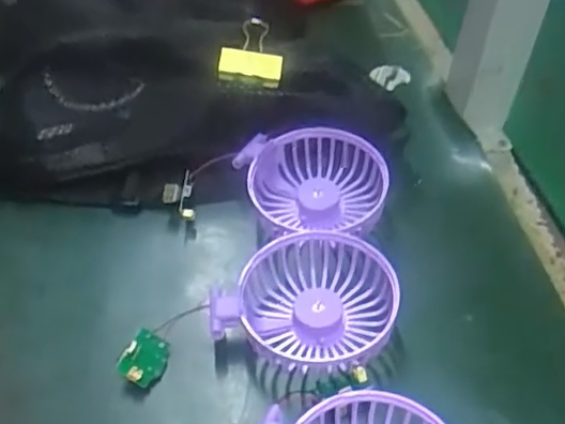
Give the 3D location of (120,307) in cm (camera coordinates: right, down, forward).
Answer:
(-9.8, 5.8, 38.7)

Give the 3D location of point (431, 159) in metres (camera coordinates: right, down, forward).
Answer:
(0.113, -0.040, 0.489)

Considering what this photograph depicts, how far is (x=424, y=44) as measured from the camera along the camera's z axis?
0.577 metres

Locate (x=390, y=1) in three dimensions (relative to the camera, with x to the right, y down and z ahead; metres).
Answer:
(0.101, -0.196, 0.615)

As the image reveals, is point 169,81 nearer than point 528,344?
No

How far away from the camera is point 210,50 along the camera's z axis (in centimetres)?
45.1

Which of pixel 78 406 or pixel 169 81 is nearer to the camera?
pixel 78 406

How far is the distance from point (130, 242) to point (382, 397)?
0.657 ft

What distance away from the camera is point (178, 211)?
1.392 ft

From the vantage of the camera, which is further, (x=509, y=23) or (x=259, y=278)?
(x=509, y=23)

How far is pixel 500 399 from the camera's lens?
0.342 m

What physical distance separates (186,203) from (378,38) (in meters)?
0.274

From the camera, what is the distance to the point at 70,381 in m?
0.361

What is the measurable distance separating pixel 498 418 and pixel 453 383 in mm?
30

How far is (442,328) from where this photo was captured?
37.5 centimetres

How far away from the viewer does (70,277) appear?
1.308ft

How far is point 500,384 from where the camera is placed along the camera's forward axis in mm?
347

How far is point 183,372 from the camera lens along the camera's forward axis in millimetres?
363

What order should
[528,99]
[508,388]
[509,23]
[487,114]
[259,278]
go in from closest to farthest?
[508,388] → [259,278] → [509,23] → [487,114] → [528,99]

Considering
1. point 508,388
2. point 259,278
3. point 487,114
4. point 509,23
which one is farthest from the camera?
point 487,114

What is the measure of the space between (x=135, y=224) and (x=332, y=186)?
0.135m

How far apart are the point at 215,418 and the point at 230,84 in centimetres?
23.2

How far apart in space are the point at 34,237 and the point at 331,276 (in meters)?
0.196
